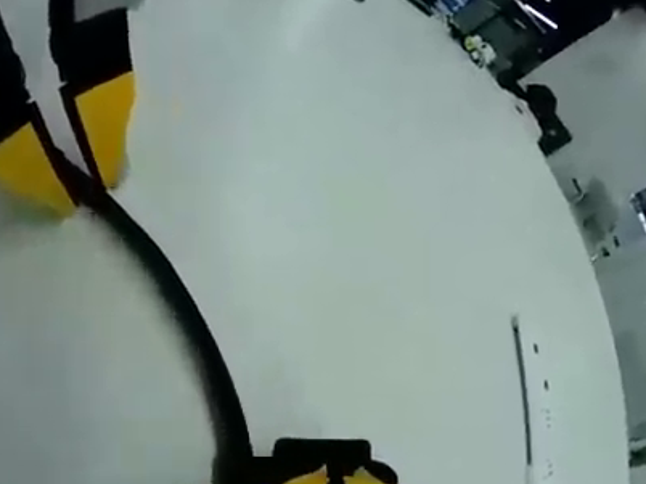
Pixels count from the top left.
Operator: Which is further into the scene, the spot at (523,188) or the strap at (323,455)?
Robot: the spot at (523,188)
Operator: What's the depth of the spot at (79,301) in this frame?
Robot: about 9.3cm
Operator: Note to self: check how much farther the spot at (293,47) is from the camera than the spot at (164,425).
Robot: about 17.6cm
